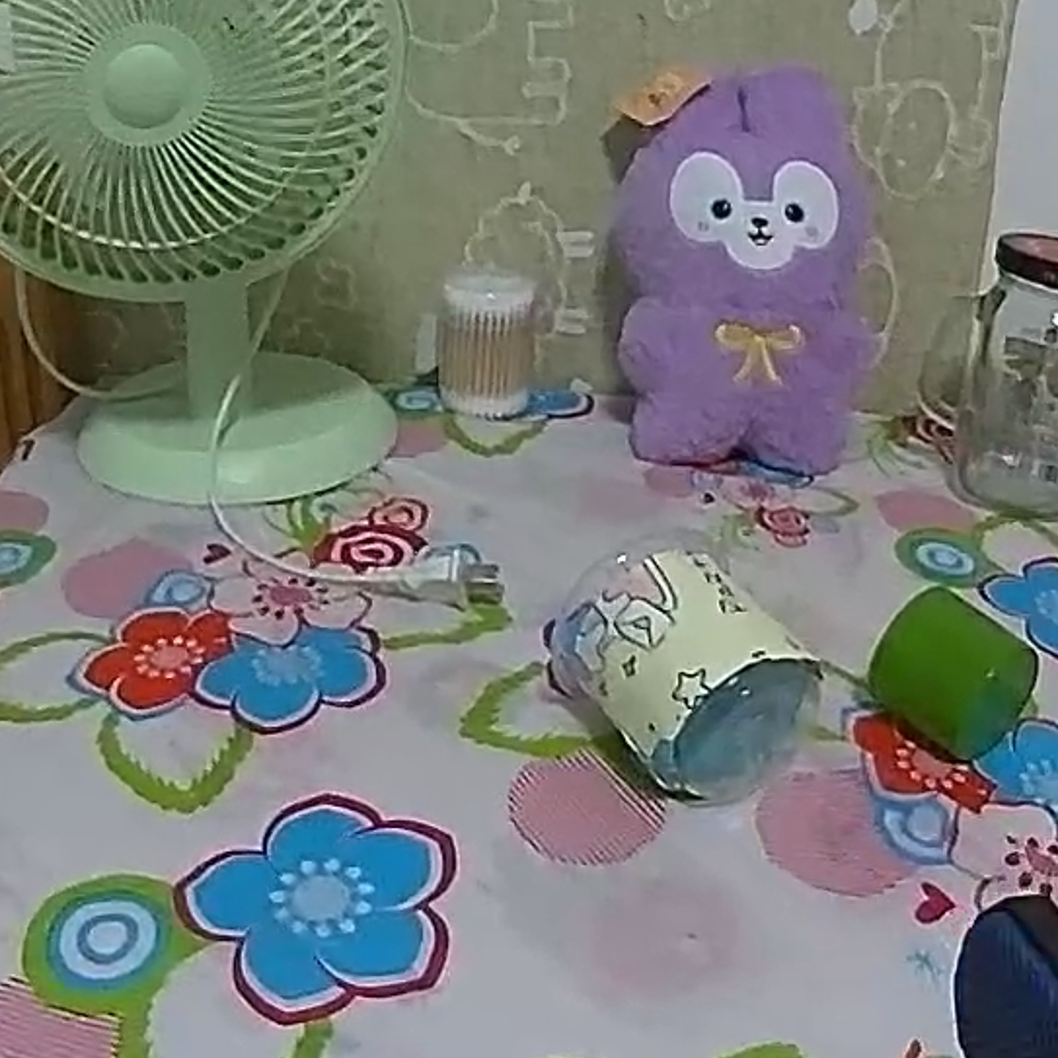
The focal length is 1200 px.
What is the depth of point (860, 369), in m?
0.615
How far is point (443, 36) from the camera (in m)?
0.637
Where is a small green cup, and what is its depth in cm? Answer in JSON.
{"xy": [949, 673], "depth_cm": 40.2}
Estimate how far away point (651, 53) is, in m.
0.634
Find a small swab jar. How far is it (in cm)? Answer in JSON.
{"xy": [486, 345], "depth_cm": 67.4}
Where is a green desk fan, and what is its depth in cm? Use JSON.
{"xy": [158, 139], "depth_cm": 46.0}
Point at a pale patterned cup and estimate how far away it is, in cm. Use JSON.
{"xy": [680, 673], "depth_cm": 37.6}
